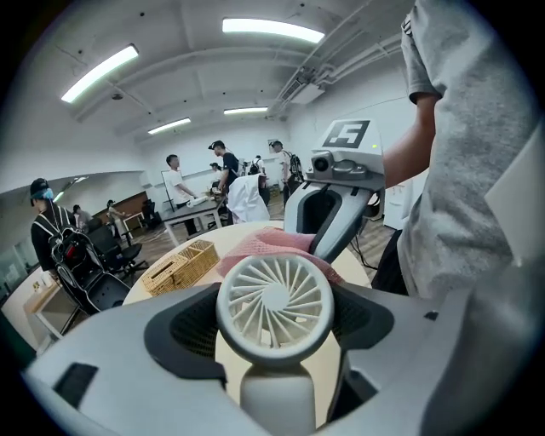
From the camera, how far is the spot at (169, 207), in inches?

157.3

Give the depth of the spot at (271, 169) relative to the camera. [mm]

4914

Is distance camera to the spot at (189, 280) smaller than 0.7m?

yes

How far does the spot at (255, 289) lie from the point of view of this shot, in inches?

3.1

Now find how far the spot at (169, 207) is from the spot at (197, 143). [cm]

251.1

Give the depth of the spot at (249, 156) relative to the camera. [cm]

448.7

